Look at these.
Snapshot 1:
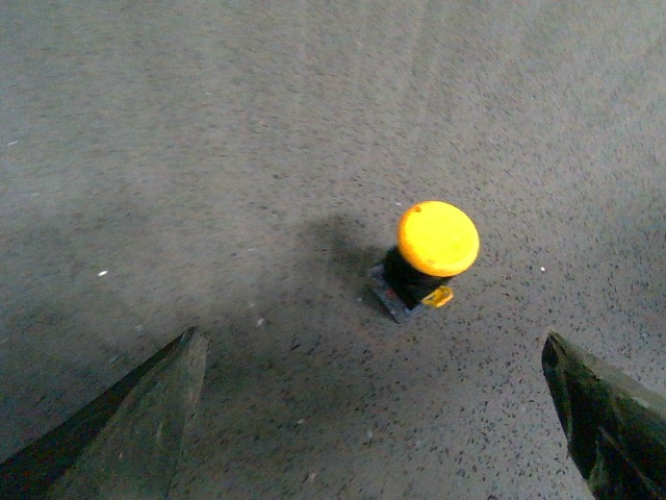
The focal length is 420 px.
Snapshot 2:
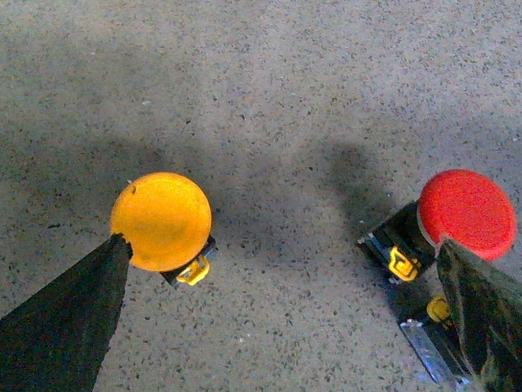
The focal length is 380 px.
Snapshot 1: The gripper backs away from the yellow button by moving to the left.
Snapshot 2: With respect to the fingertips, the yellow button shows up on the left side of the frame.
